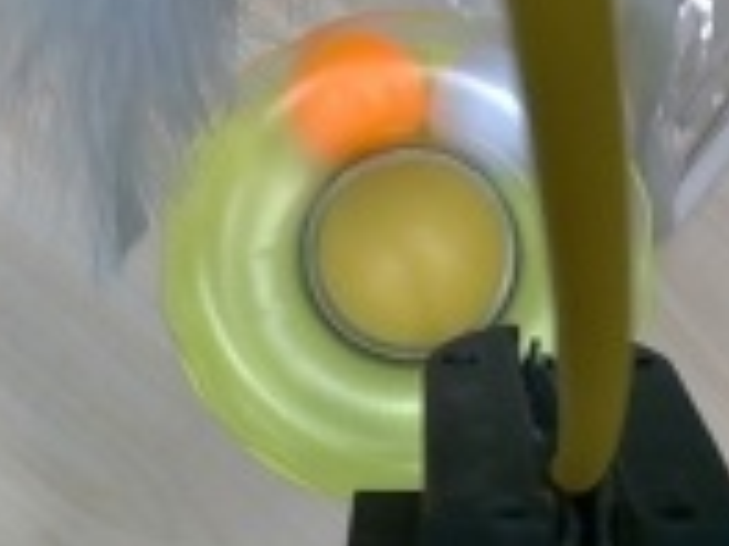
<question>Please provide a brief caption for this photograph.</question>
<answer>Gripper holding a yellow object above a round green item</answer>
<question>What's the range from the camera to the point at column 693, row 499? A rough figure will do.</question>
<answer>82 mm.</answer>
<question>Which one is closer up, the point at column 223, row 449 or the point at column 532, row 499?</question>
<answer>The point at column 532, row 499.</answer>
<question>Estimate how far from the lens the point at column 19, row 405 is. A rough figure will do.</question>
<answer>401 mm.</answer>
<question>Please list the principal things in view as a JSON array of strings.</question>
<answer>["round green plastic object with a yellow centre", "orange ball", "pale ball, partly hidden", "long yellow object", "black gripper jaws", "blue-grey fluffy material", "pale surface"]</answer>
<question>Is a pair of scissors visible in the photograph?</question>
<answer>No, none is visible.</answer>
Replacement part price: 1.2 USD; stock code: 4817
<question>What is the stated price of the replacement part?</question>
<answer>The stated price of the replacement part is 1.2 USD.</answer>
<question>camera to the orange ball located at column 361, row 91 longer than camera to the point at column 19, row 300? True or false?</question>
<answer>False.</answer>
